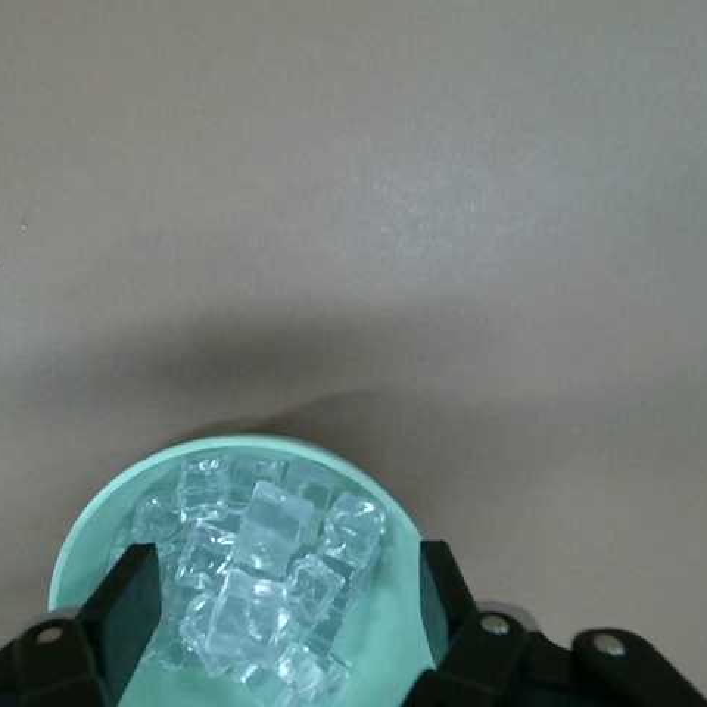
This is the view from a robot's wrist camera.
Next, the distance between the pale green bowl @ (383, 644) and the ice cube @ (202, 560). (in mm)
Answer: Around 75 mm
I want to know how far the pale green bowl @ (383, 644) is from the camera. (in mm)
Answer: Around 213 mm
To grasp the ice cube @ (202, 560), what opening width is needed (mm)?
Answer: Around 18 mm
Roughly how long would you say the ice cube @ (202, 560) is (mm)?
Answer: Around 26 mm
